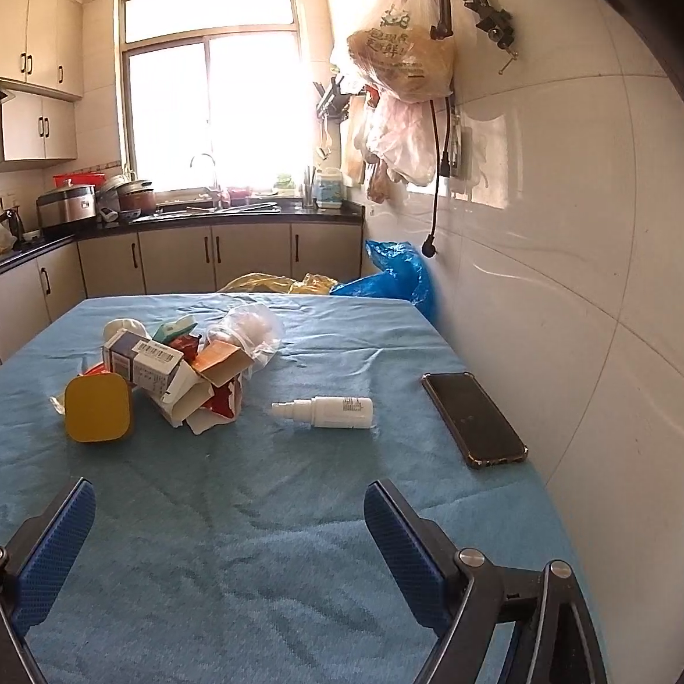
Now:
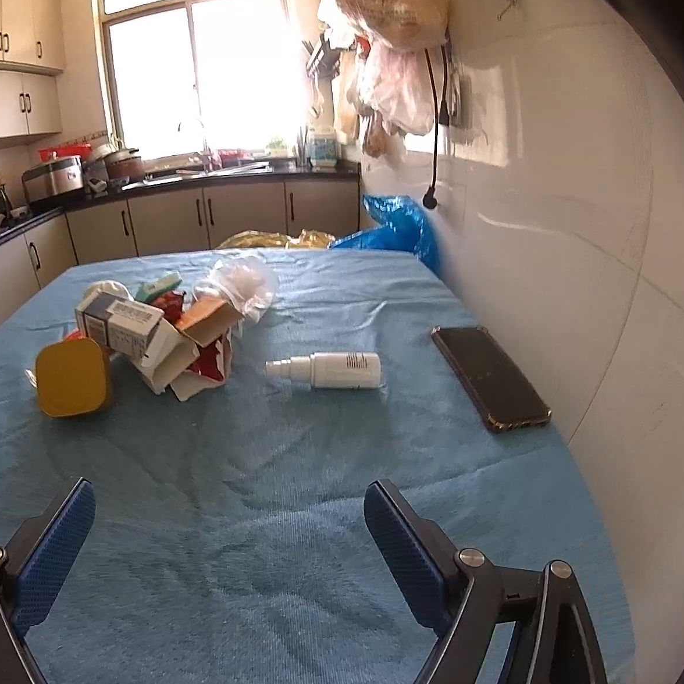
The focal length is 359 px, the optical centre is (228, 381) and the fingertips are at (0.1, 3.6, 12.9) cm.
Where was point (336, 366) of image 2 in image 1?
[334, 408]
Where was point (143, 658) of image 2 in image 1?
[162, 651]
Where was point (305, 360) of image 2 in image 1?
[307, 402]
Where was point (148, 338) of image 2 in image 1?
[169, 377]
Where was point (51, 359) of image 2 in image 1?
[78, 390]
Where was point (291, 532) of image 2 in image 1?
[291, 548]
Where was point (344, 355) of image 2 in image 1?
[341, 399]
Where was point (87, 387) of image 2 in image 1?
[111, 417]
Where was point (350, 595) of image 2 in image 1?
[341, 601]
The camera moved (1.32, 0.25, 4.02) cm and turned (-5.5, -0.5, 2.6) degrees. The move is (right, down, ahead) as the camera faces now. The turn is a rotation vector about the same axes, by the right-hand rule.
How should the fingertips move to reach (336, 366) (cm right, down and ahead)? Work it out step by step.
Same point in image 1: (334, 408)
Lens distortion: small
Without the rotation = (334, 408) rotated by (5.5, 0.5, -2.6) degrees = (338, 369)
Disparity in y = 369 - 366 = 3 px, too small to triangulate
Estimated depth ≈ 29.0 cm
Right of the camera ≈ 9.1 cm
Down from the camera ≈ -1.3 cm
Offset = (right, down, depth) - fingertips = (9.1, -1.3, 29.0) - (0.1, 3.6, 12.9) = (9.0, -4.9, 16.1) cm
Would closing now pinch that exact spot? no
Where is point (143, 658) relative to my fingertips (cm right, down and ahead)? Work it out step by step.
Same point in image 1: (162, 651)
Lens distortion: large, but it mostly cancels out here
Without the rotation = (162, 651) rotated by (5.5, 0.5, -2.6) degrees = (180, 603)
Disparity in y = 603 - 658 = -55 px
Pixels from centre = 603 - 381 = 222 px
Depth = (focal length × move down - pixels from centre × move ahead) / disparity = (359 × 0.25 - 222 × 4.02) / (-55) = (89.75 - 892.44) / (-55) = -802.69 / (-55) = 14.6 cm
Right of the camera ≈ -4.6 cm
Down from the camera ≈ 14.9 cm
Offset = (right, down, depth) - fingertips = (-4.6, 14.9, 14.6) - (0.1, 3.6, 12.9) = (-4.7, 11.3, 1.7) cm
Would closing now pinch that exact spot? no
